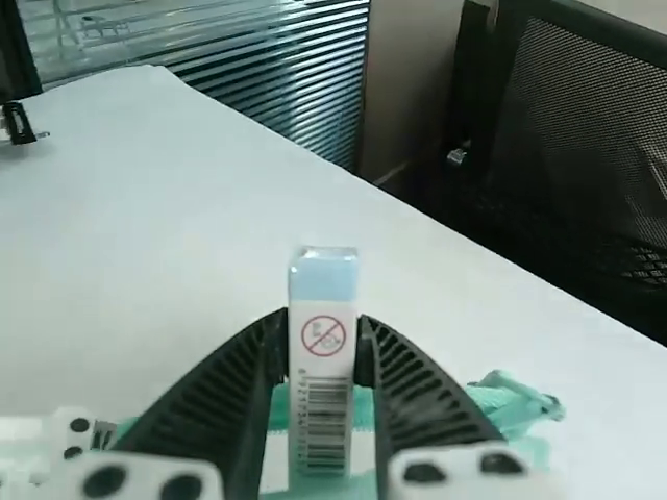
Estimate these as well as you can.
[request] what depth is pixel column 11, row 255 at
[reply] about 40.9 centimetres
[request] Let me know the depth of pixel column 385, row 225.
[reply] about 51.0 centimetres
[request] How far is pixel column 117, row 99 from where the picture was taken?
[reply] about 61.4 centimetres
